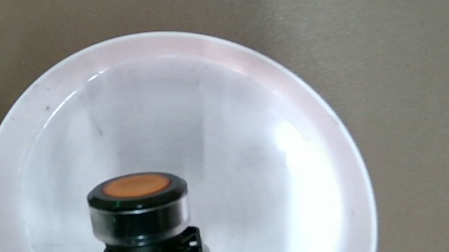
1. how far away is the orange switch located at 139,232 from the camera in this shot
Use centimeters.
12.6 centimeters.
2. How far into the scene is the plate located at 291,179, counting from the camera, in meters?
0.182 meters.
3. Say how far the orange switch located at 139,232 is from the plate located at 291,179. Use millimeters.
86 millimeters.
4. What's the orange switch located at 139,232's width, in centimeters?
3.3 centimeters.
